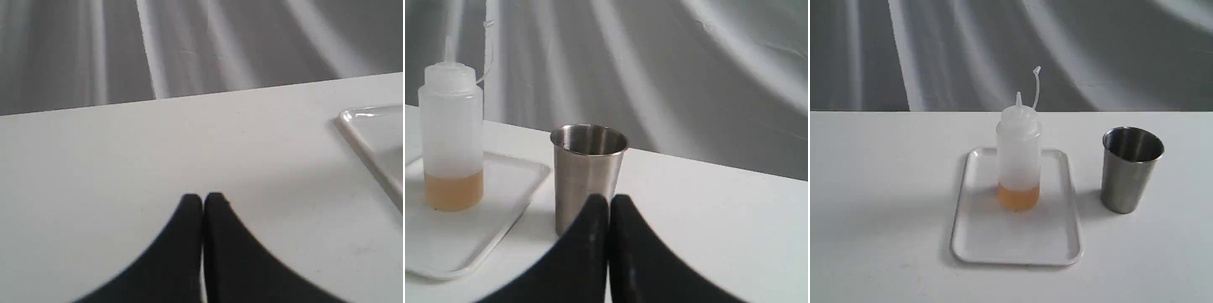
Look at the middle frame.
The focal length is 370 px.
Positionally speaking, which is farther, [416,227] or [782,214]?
[782,214]

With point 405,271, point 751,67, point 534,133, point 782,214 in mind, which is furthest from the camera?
point 751,67

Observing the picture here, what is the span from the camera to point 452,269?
1.297ft

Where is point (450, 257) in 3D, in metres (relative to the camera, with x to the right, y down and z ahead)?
(-0.169, 0.114, 0.410)

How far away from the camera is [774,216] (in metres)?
0.601

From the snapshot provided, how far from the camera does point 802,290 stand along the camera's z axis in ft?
1.474

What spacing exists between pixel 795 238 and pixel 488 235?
0.427 metres

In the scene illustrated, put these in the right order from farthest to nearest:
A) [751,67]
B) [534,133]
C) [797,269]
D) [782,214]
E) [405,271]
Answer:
[751,67], [534,133], [782,214], [797,269], [405,271]

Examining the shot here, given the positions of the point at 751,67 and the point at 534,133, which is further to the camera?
the point at 751,67

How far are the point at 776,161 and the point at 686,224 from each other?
791 millimetres

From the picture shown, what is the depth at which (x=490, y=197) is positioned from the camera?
526 millimetres

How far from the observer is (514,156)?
2.099 feet

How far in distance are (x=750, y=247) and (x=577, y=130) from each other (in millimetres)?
281

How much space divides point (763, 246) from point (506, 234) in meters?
0.343

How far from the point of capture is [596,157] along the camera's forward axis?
41.2 cm

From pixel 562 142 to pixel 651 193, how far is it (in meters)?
0.204

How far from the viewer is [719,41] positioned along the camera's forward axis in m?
1.102

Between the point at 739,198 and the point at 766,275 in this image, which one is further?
the point at 739,198

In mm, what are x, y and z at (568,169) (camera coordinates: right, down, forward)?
(-44, 21, 425)

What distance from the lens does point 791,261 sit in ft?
1.634

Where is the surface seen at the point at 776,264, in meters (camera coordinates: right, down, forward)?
(0.218, 0.144, 0.489)

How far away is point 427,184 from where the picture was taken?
0.475m

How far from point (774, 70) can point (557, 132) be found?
0.865 m
